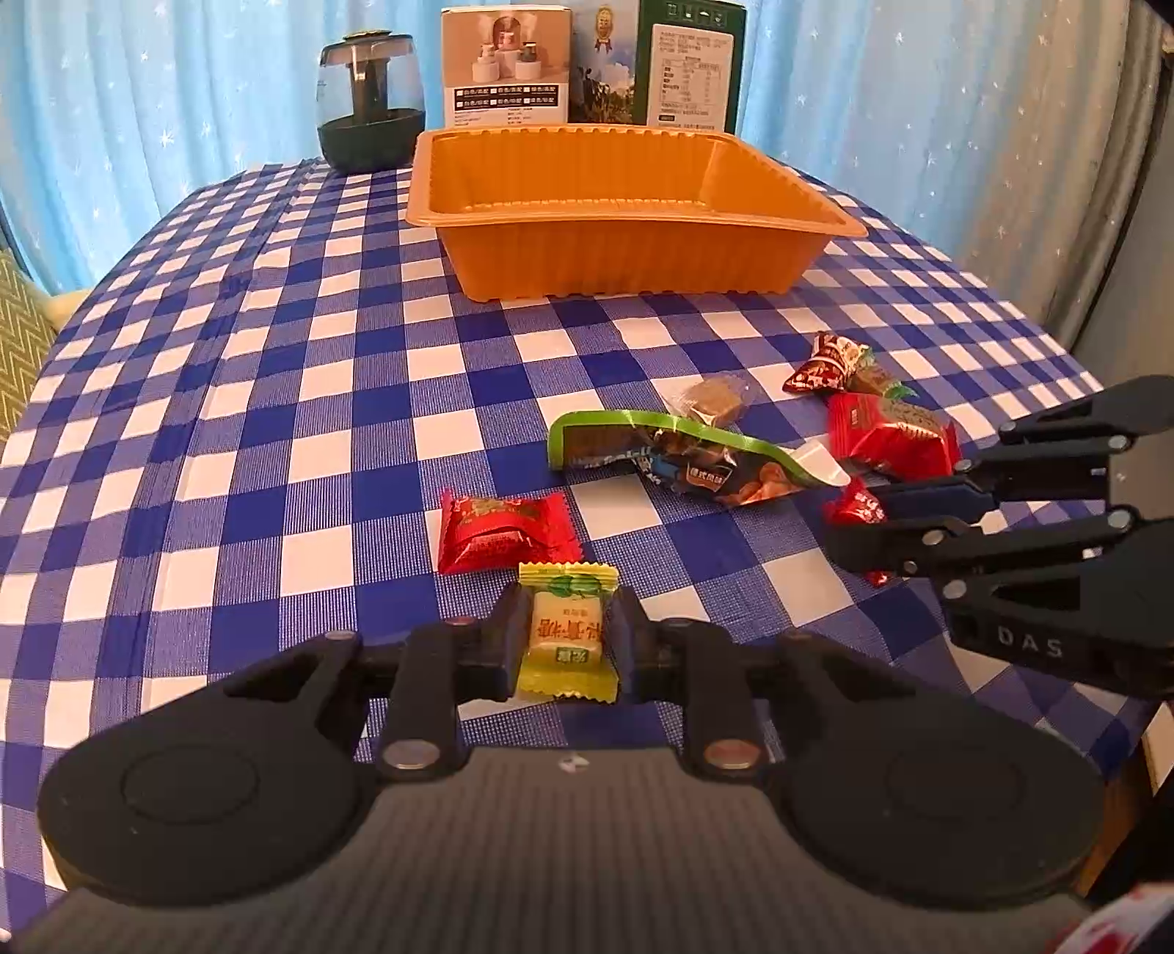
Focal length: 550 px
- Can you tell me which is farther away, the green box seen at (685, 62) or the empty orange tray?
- the green box
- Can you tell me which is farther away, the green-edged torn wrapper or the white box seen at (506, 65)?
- the white box
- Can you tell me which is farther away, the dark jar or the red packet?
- the dark jar
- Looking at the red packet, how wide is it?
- 2.5 centimetres
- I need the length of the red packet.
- 4.5 centimetres
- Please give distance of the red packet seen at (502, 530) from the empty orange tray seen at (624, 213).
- 17.9 centimetres
